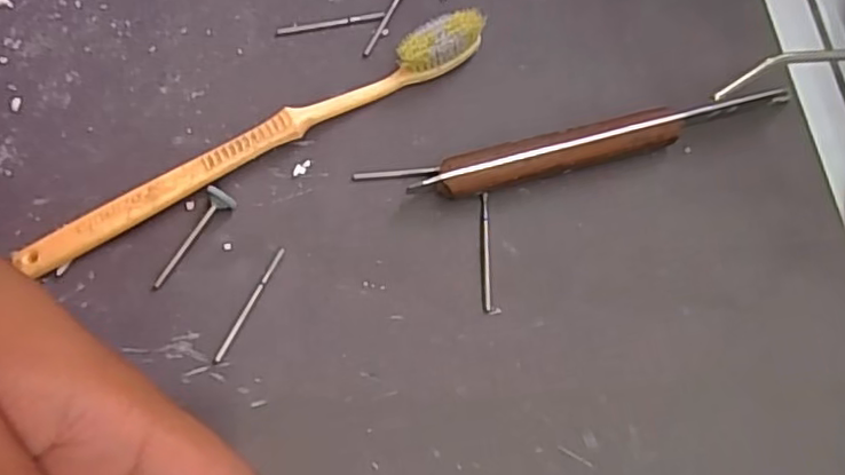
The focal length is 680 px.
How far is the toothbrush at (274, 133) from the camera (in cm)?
24.8
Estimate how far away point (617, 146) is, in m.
0.24
